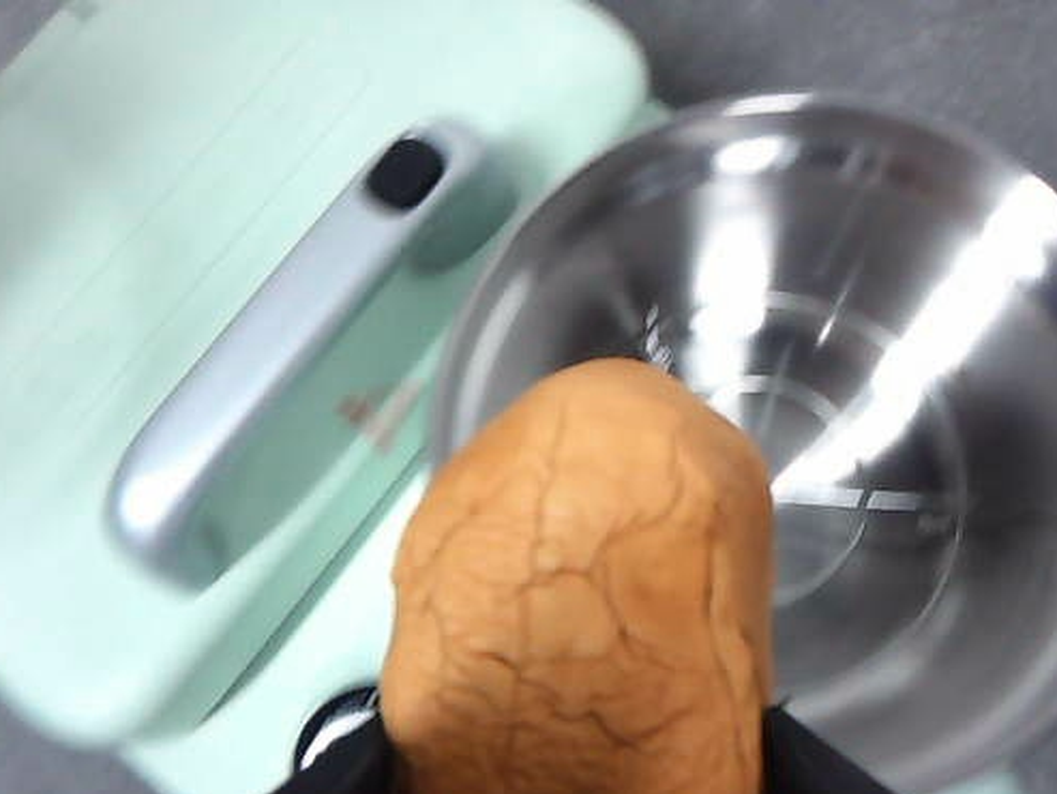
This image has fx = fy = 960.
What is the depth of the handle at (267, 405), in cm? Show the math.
True span: about 13.2 cm
Edge pixels: (139, 559), (483, 148)
Apparent span = sqrt((483 - 139)^2 + (559 - 148)^2) = 536 px
Distance = focal length * true span / apparent span = 960 * 13.2 / 536 = 23.6 cm
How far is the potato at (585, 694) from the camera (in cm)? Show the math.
True span: about 4.6 cm
Edge pixels: (382, 694), (766, 694)
Apparent span = 766 - 382 = 384 px
Distance = focal length * true span / apparent span = 960 * 4.6 / 384 = 11.5 cm
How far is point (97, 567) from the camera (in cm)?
26.4
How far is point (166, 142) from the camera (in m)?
0.290
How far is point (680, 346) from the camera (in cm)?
25.8
